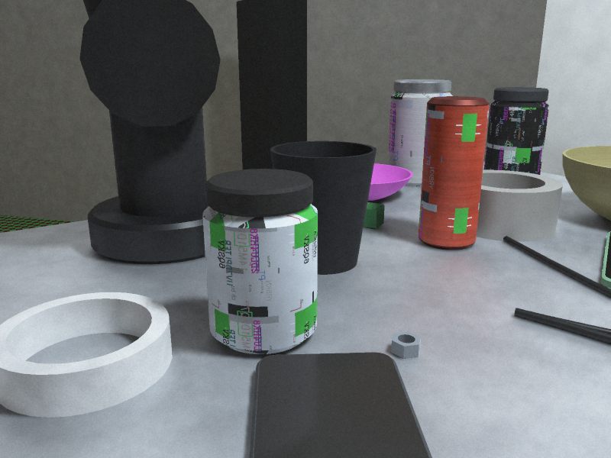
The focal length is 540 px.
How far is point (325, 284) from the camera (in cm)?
42.0
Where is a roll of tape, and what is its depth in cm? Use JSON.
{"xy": [88, 376], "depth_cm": 26.3}
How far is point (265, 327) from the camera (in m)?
0.310
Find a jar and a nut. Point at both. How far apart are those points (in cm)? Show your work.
Jar: pixel (261, 259), depth ≈ 29.7 cm
Nut: pixel (405, 345), depth ≈ 31.4 cm
Offset across the image ≈ 9.7 cm
Depth offset = 31.4 − 29.7 = 1.7 cm
Straight-line distance = √(offset across the image² + depth offset²) = √(9.7² + 1.7²) = 9.8 cm
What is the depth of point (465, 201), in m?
0.477
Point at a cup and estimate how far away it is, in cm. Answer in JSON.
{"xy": [333, 195], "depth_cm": 41.0}
